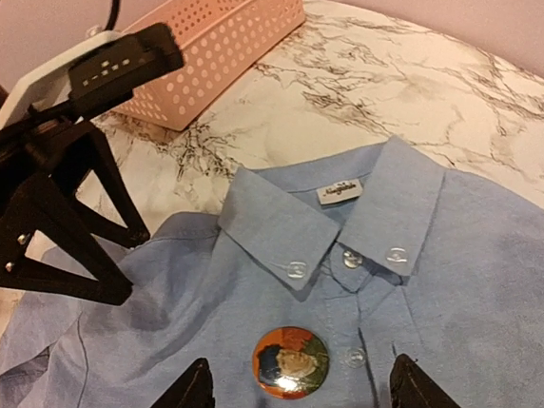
Q: Which object is farther from the gripper's fingertips in 3D space, the collar or the pink basket at (224,28)?
A: the pink basket
Q: Which direction, right or left, gets the blue shirt at (474,283) over to the collar?
A: left
Q: When the blue shirt at (474,283) is moved over to the pink basket at (224,28), does it end up farther from the camera or closer to it?
A: farther
